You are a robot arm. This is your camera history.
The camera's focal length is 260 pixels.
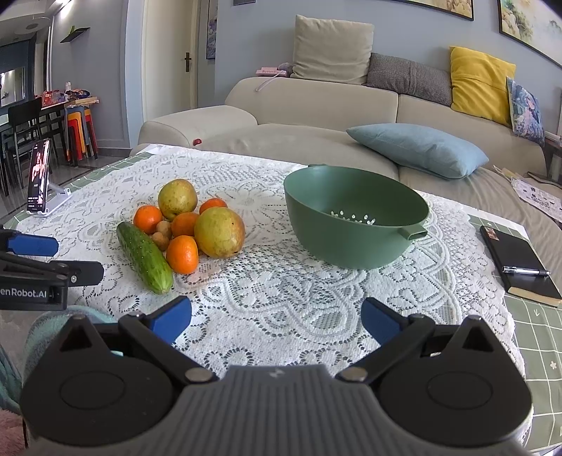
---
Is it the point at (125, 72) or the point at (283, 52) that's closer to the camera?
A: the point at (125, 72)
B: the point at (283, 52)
B
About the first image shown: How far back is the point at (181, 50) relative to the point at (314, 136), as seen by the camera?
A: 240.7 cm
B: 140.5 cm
B
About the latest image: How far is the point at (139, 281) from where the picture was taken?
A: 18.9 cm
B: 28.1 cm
B
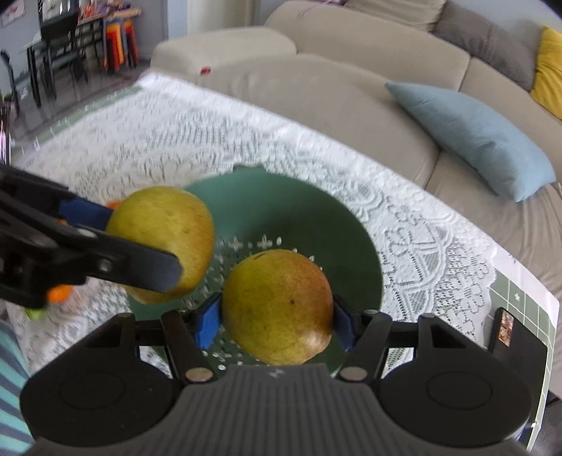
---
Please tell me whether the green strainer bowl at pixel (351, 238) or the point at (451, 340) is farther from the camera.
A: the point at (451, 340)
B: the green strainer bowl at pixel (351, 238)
B
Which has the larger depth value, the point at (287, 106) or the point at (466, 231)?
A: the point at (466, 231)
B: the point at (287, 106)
B
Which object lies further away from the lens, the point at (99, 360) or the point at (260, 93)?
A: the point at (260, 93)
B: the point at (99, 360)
A
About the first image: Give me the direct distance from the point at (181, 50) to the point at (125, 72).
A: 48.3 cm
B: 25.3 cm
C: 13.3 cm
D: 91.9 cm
D
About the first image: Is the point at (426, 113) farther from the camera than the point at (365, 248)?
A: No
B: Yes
B
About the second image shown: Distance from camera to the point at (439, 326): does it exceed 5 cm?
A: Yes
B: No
A
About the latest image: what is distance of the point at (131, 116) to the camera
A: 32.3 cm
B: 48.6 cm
B
